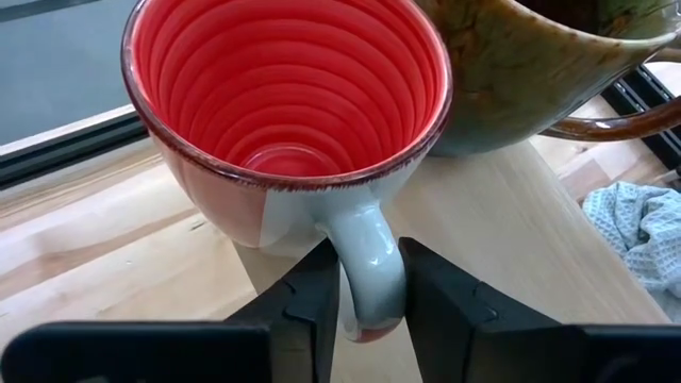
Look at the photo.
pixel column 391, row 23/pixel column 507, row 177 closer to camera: Pixel column 391, row 23
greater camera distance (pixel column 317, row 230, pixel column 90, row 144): Pixel column 90, row 144
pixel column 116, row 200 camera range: 12 inches
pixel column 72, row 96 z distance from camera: 48 inches
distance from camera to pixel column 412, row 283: 3 inches
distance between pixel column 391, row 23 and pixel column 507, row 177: 5 inches
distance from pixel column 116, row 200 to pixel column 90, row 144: 2 inches
